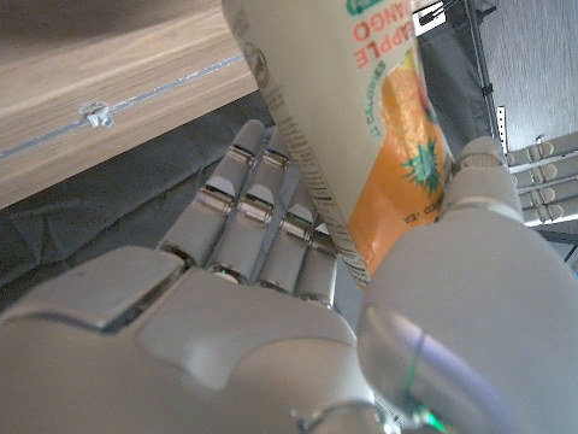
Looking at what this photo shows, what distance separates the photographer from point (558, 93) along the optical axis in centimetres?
128.0

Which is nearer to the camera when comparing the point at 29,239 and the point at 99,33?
the point at 99,33

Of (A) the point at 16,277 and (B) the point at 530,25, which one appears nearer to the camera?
(A) the point at 16,277

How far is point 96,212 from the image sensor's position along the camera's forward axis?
0.47m

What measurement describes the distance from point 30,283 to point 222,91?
16.51 inches

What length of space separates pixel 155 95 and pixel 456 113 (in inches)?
31.66

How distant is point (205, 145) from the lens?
0.53 m

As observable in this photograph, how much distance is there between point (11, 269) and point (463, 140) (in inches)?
41.68

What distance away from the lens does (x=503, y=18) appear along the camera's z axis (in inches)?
51.68

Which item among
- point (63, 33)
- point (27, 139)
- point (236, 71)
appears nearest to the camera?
point (63, 33)

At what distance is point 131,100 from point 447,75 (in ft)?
2.61

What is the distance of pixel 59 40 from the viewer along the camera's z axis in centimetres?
13.0

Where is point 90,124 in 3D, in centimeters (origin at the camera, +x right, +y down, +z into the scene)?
(-18.0, -7.7, 25.8)

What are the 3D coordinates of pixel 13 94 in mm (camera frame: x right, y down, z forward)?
(-145, -60, 153)

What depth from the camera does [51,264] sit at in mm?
458

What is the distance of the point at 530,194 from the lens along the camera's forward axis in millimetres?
278

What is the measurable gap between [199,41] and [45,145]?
0.17 metres

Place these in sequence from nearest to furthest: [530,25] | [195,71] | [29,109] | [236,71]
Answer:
[29,109] < [195,71] < [236,71] < [530,25]

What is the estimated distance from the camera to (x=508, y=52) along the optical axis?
1.36 meters

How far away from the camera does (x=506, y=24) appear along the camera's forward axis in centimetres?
131.7

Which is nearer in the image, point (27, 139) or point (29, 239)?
point (27, 139)

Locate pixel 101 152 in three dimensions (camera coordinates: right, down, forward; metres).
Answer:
(-0.256, -0.081, 0.386)

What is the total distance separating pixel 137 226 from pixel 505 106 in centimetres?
192.5
